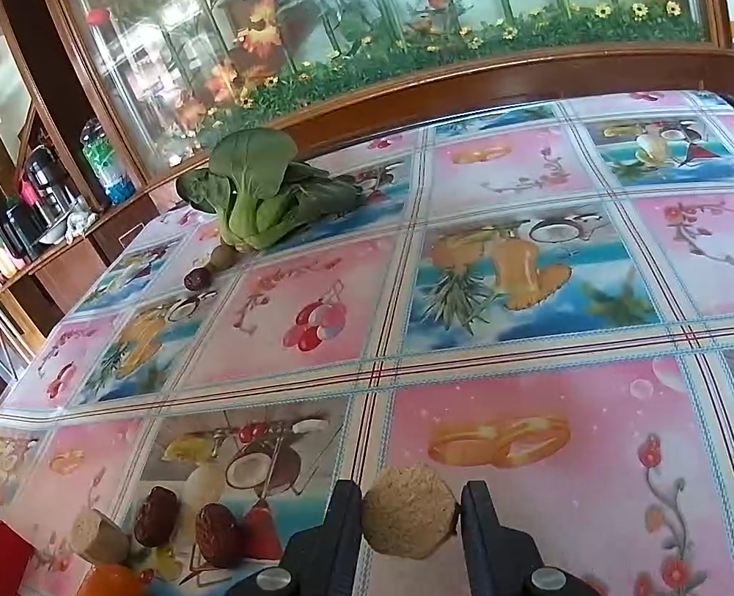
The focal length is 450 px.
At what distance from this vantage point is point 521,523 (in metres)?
0.120

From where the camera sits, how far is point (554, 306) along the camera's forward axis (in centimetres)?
19.3

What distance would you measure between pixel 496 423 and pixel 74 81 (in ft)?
5.617

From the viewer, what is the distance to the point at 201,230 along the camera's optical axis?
48.4 cm

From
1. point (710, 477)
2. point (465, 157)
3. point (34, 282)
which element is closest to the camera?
point (710, 477)

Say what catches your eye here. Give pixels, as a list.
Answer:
- box [2,585]

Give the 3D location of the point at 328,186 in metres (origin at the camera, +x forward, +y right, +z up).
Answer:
(0.343, -0.030, 0.087)

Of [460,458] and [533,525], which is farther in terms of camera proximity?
[460,458]

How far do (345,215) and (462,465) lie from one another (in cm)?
25.3

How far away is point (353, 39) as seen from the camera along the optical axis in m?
1.045

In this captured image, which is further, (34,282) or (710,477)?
(34,282)

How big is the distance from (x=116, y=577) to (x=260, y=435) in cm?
9.1

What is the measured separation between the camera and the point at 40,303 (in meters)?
1.657

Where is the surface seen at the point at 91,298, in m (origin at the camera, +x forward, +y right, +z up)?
(0.456, -0.320, 0.013)

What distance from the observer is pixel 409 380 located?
0.614ft

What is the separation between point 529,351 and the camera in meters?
0.177

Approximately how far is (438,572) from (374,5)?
120.3 cm

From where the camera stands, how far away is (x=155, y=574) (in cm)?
14.9
